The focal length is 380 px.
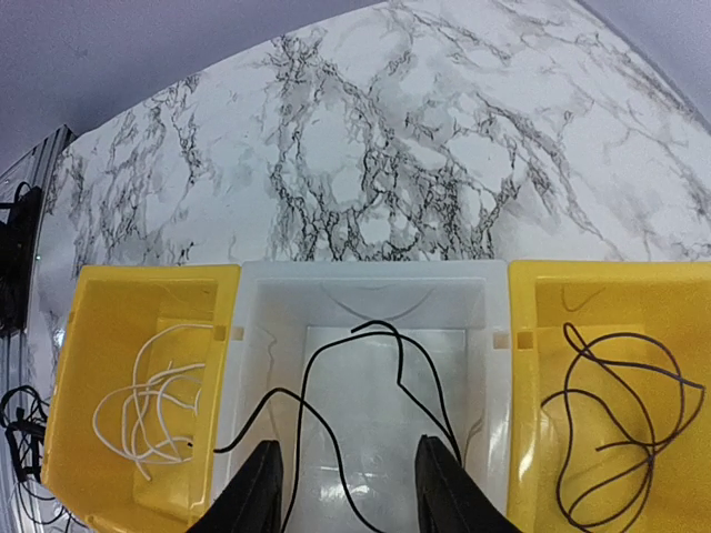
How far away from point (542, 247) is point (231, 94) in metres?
0.32

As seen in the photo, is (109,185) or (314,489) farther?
(109,185)

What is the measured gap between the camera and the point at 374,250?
0.25 m

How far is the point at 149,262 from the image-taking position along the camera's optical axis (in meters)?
0.29

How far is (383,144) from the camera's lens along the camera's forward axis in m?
0.29

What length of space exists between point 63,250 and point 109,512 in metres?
0.27

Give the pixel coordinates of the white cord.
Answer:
[139,401]

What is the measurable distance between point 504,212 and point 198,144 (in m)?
0.28

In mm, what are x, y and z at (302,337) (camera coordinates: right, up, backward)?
(-26, -44, -227)

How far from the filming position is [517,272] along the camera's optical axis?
148 millimetres

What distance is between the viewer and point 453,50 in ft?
1.05

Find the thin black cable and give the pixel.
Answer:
[383, 327]

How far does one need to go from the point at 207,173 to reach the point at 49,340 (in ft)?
0.74

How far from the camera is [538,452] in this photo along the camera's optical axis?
0.12m

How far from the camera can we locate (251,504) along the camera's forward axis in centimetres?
6.8

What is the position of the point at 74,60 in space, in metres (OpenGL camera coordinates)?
(-0.363, 0.272, -0.372)

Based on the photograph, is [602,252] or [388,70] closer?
[602,252]

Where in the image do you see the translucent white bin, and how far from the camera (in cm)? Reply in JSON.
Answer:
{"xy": [367, 270], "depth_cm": 16.3}

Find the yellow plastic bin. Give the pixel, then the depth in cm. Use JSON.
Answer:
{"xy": [112, 289], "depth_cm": 20.3}

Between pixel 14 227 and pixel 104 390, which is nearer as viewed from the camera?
pixel 104 390

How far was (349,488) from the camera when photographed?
0.19 metres
